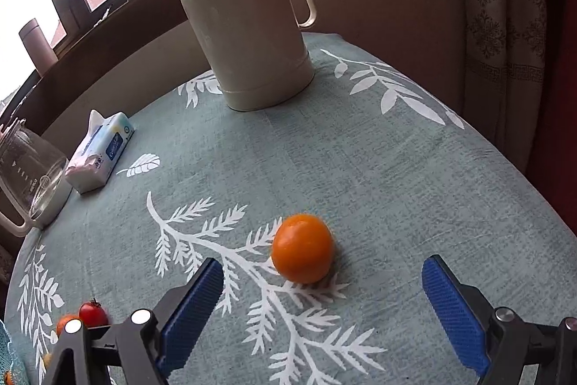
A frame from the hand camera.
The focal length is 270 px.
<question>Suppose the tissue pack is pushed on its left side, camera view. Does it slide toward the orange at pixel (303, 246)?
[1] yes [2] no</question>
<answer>1</answer>
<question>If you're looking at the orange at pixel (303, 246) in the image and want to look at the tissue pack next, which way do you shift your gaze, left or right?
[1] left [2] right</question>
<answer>1</answer>
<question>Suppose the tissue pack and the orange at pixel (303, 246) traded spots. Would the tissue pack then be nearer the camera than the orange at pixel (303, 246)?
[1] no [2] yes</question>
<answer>2</answer>
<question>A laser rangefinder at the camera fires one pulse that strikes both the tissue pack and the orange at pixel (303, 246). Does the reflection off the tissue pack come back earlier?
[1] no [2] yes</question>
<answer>1</answer>
